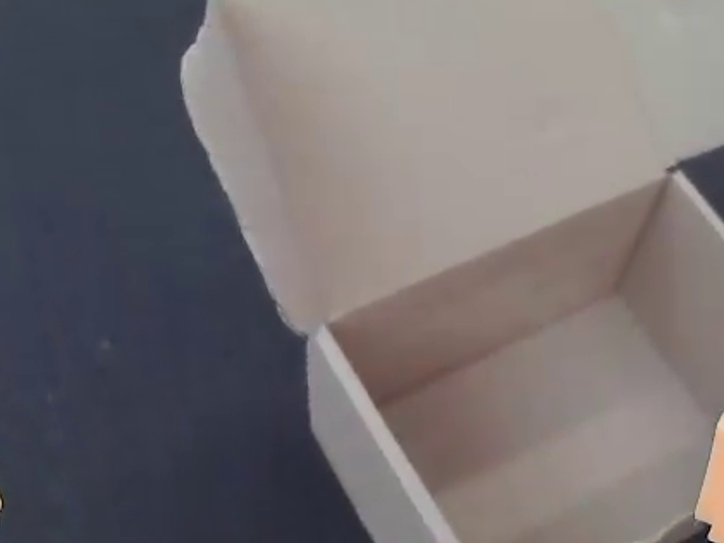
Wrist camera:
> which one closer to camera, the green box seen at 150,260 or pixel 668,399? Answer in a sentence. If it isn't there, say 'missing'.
missing
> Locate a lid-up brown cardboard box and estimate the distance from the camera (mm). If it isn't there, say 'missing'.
451,196, 358 millimetres
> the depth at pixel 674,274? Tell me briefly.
Maybe 414 millimetres.
